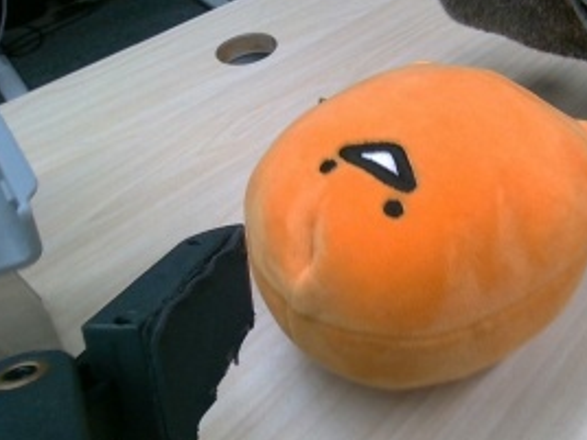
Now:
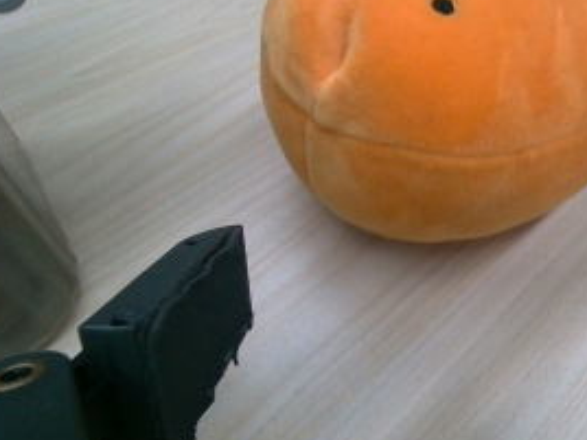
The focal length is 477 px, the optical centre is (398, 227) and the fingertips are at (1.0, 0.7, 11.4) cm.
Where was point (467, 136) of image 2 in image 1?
[424, 322]
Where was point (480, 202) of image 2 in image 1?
[445, 364]
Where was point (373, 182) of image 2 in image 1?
[348, 357]
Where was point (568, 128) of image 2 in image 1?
[517, 295]
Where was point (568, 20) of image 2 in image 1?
[508, 200]
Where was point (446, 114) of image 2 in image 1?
[403, 307]
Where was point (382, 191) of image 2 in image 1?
[357, 363]
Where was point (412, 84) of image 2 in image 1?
[371, 283]
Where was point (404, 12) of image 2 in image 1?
[359, 219]
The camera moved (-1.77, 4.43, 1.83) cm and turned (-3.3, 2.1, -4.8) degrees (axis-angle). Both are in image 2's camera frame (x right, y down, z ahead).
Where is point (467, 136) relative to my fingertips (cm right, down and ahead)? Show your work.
Match in image 1: (424, 322)
Lens distortion: small
Without the rotation = (424, 322) rotated by (3.3, -2.1, 4.8) degrees = (400, 295)
Shift in y = 295 − 136 = 159 px
Pixels from centre = 295 − 227 = 68 px
Depth = (focal length × move down − pixels from centre × move ahead) ÷ shift = (477 × 4.43 − 68 × 1.83) ÷ 159 = (2113.11 − 124.44) ÷ 159 = 1988.67 ÷ 159 = 12.5 cm
Right of the camera = (x − centre x) × depth ÷ focal length = (467 − 398) × 12.5 ÷ 477 = 1.8 cm
Down from the camera = (y − centre y) × depth ÷ focal length = (136 − 227) × 12.5 ÷ 477 = -2.4 cm
Offset = (right, down, depth) − fingertips = (1.8, -2.4, 12.5) − (1.0, 0.7, 11.4) = (0.8, -3.1, 1.1) cm
Between the fingers? no
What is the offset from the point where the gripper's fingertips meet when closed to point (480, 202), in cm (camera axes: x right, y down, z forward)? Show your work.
Match in image 1: (445, 364)
Lens distortion: small
Without the rotation = (445, 364) rotated by (3.3, -2.1, 4.8) degrees = (417, 337)
Shift in y = 337 − 202 = 135 px
Pixels from centre = 337 − 227 = 110 px
Depth = (focal length × move down − pixels from centre × move ahead) ÷ shift = (477 × 4.43 − 110 × 1.83) ÷ 135 = (2113.11 − 201.3) ÷ 135 = 1911.81 ÷ 135 = 14.2 cm
Right of the camera = (x − centre x) × depth ÷ focal length = (480 − 398) × 14.2 ÷ 477 = 2.4 cm
Down from the camera = (y − centre y) × depth ÷ focal length = (202 − 227) × 14.2 ÷ 477 = -0.7 cm
Offset = (right, down, depth) − fingertips = (2.4, -0.7, 14.2) − (1.0, 0.7, 11.4) = (1.4, -1.4, 2.8) cm
Between the fingers? no
